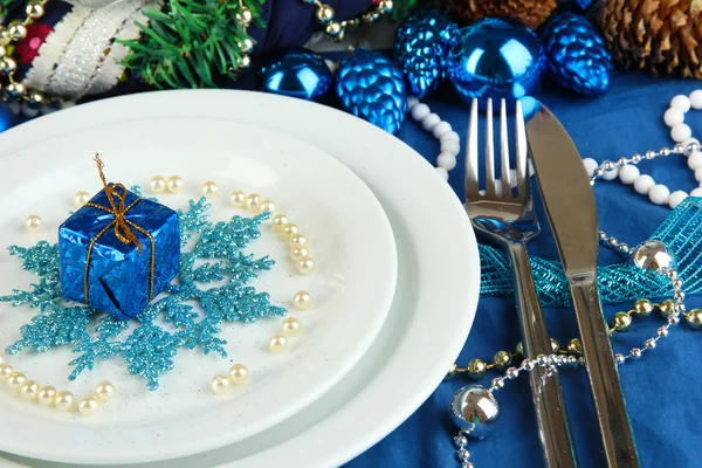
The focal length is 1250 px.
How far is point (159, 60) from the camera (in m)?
0.558
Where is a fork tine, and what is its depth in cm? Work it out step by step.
Location: (472, 153)
Edge pixels: (469, 198), (474, 98)
Apparent size = √((474 − 469)² + (198 − 98)²) = 100 px
Actual size ≈ 4.2 cm
Depth = focal length × actual size / apparent size = 1250 × 4.2 / 100 = 52.5 cm
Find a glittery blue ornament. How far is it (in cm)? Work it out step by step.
Location: (495, 61)
Edge pixels: (446, 61), (544, 60)
Apparent size = √((544 − 446)² + (61 − 60)²) = 98 px
Actual size ≈ 4.5 cm
Depth = focal length × actual size / apparent size = 1250 × 4.5 / 98 = 57.4 cm
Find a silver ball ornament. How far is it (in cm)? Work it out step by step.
Location: (474, 410)
Edge pixels: (463, 387), (486, 434)
Apparent size = √((486 − 463)² + (434 − 387)²) = 52 px
Actual size ≈ 1.8 cm
Depth = focal length × actual size / apparent size = 1250 × 1.8 / 52 = 43.3 cm
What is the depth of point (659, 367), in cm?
45.9
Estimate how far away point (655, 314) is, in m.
0.480
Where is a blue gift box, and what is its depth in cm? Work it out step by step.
Location: (118, 252)
Edge pixels: (77, 301), (159, 204)
Apparent size = √((159 − 77)² + (301 − 204)²) = 127 px
Actual size ≈ 4.4 cm
Depth = focal length × actual size / apparent size = 1250 × 4.4 / 127 = 43.3 cm
